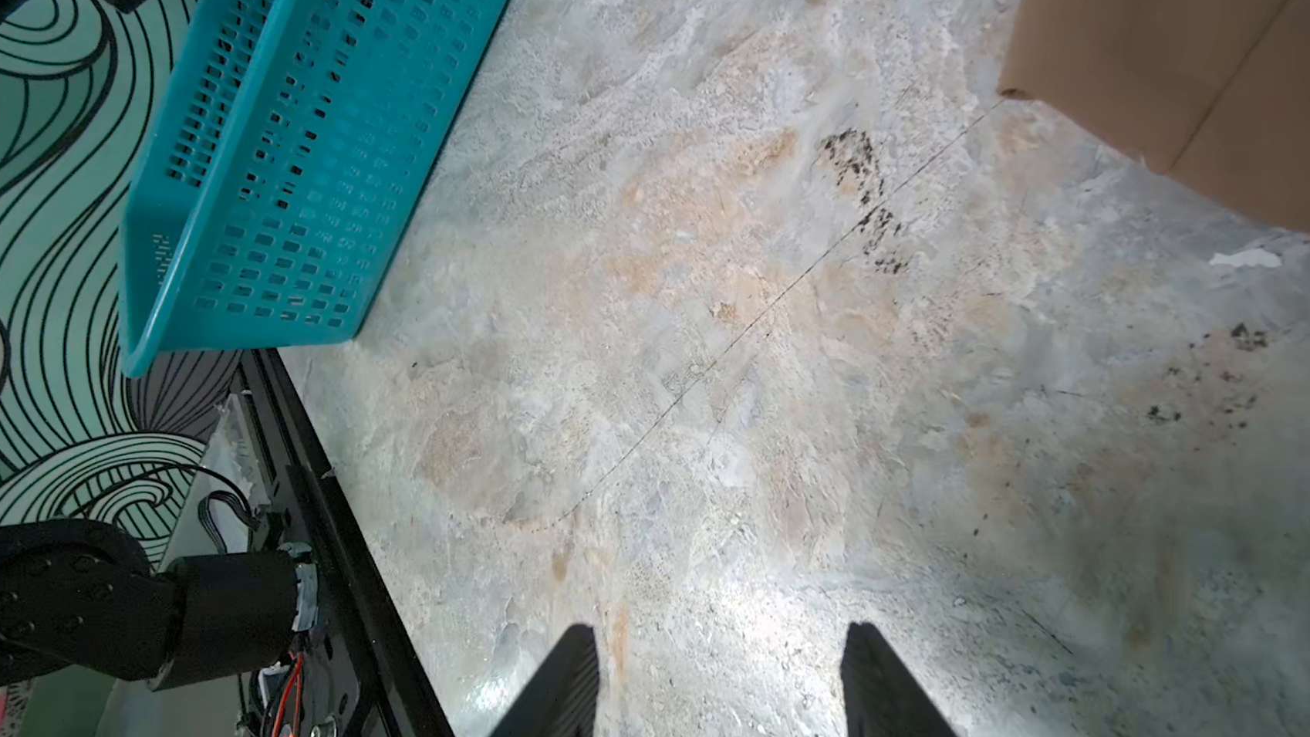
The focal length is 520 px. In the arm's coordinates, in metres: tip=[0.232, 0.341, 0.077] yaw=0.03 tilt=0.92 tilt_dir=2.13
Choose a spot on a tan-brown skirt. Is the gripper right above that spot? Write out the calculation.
Tan-brown skirt: at (1236, 56)
Spot straight below the gripper: (834, 608)
Gap right in the image ≈ 0.109 m
Gap up in the image ≈ 0.122 m
Image right, in the arm's axes = (cos(yaw), sin(yaw)) = (cos(0.03), sin(0.03)) = (1.000, 0.030)
Image up, in the arm's axes = (-sin(yaw), cos(yaw)) = (-0.030, 1.000)
Move = gap right × image right + gap up × image up = 0.109 × (1.000, 0.030) + 0.122 × (-0.030, 1.000) = (0.105, 0.125) m
New position = tip + move = (0.232, 0.341) + (0.105, 0.125) = (0.337, 0.466) m
Length of the move = √(0.105² + 0.125²) = 0.163 m
Lined up (within 0.02 m)? 0.163 ≥ 0.02, so no
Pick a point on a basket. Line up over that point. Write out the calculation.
Basket: at (292, 139)
Spot straight below the gripper: (834, 608)
Gap right in the image ≈ -0.272 m
Gap up in the image ≈ 0.213 m
Image right, in the arm's axes = (cos(yaw), sin(yaw)) = (cos(0.03), sin(0.03)) = (1.000, 0.030)
Image up, in the arm's axes = (-sin(yaw), cos(yaw)) = (-0.030, 1.000)
Move = gap right × image right + gap up × image up = -0.272 × (1.000, 0.030) + 0.213 × (-0.030, 1.000) = (-0.278, 0.205) m
New position = tip + move = (0.232, 0.341) + (-0.278, 0.205) = (-0.046, 0.546) m
Length of the move = √((-0.278)² + 0.205²) = 0.345 m
Lined up already (within 0.02 m)? 0.345 ≥ 0.02, so no
